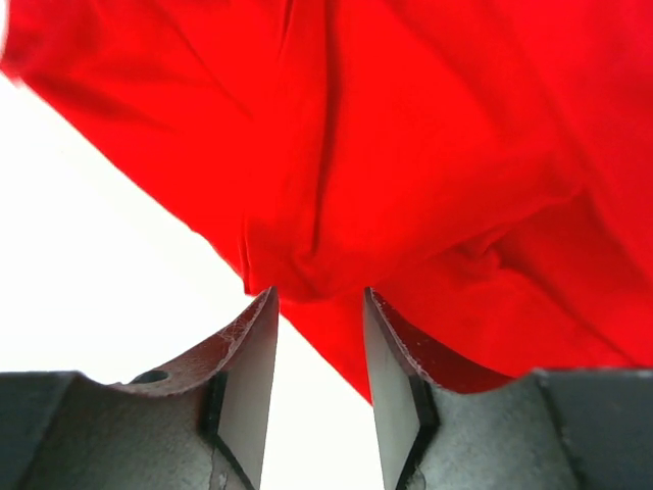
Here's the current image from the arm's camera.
Checking: how far is point (371, 137) from my camera right now? Use cm.
about 18 cm
At what distance from the camera does point (318, 28) appear? Use cm.
about 17 cm
Between point (626, 172) and point (411, 452), what's the distance? Use cm.
about 16 cm
